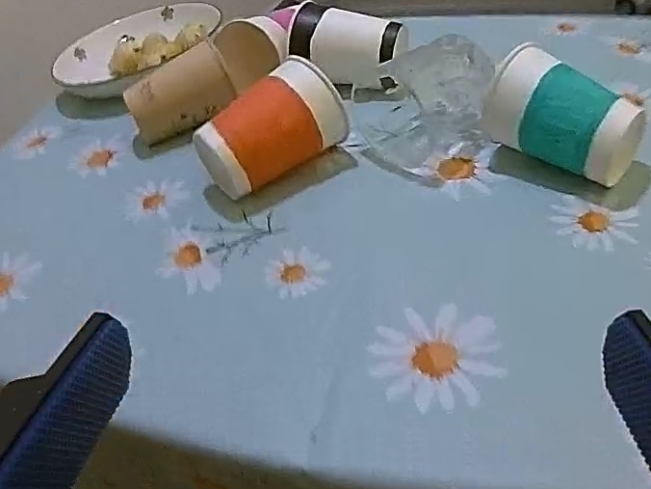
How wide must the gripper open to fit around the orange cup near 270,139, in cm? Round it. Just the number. 6
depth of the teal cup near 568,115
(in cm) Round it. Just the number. 34
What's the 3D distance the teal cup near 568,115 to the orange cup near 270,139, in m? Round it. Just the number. 0.19
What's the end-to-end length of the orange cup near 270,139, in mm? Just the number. 102
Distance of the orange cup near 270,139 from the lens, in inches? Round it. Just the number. 15
